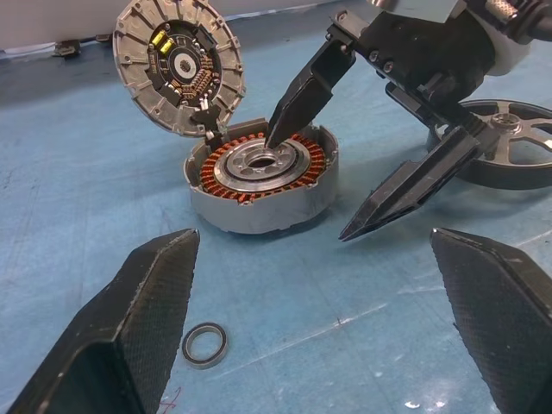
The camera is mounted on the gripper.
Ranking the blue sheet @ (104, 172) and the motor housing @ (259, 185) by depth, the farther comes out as the blue sheet.
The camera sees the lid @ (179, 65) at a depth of 22.2 cm.
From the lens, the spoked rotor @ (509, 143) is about 20.1 cm away.
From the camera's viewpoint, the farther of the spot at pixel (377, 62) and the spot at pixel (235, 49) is the spot at pixel (235, 49).
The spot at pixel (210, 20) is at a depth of 22.6 cm.
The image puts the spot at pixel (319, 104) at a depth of 19.5 cm.
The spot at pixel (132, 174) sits 26.9 cm from the camera.
